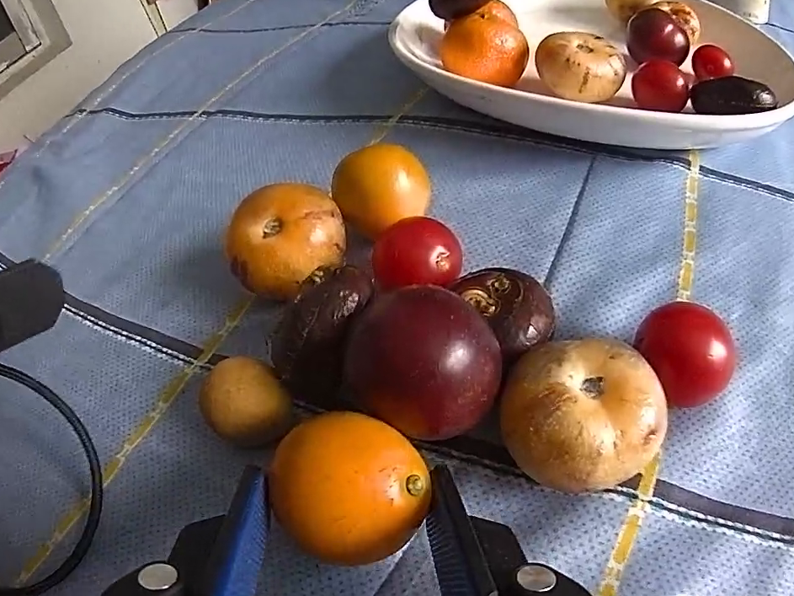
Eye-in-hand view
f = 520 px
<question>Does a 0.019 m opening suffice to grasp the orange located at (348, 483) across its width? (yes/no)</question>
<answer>No</answer>
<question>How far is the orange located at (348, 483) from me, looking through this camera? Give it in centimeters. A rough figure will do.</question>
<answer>11</answer>
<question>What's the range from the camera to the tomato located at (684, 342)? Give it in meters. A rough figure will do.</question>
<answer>0.12</answer>
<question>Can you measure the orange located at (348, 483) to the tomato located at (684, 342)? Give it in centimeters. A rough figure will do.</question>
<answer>10</answer>
